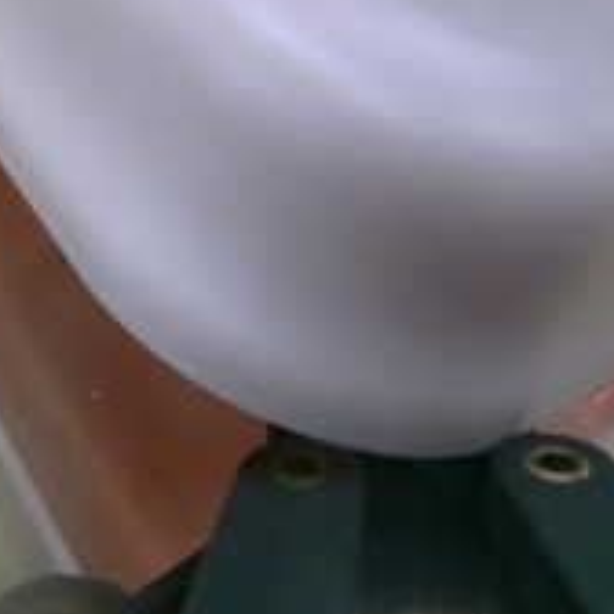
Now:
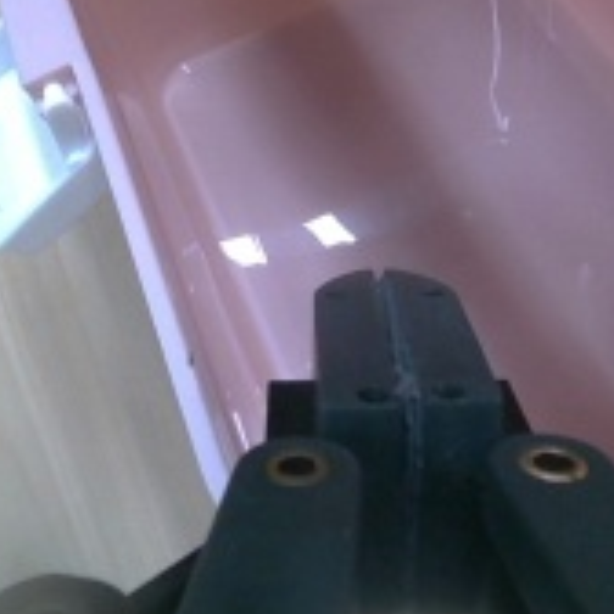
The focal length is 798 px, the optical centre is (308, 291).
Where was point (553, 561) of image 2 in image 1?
on the gripper
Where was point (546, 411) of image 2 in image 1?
hidden
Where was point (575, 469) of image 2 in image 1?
on the gripper
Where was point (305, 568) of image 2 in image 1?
on the gripper
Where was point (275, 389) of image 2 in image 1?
on the gripper
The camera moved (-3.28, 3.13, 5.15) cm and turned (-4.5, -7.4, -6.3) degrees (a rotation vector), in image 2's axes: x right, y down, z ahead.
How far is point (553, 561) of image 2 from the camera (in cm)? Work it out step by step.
Same point in image 1: it moves with the camera, so can't triangulate
Estimated depth: about 6.0 cm
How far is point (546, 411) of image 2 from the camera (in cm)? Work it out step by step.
Same point in image 1: hidden, so can't triangulate
Estimated depth: about 21.4 cm
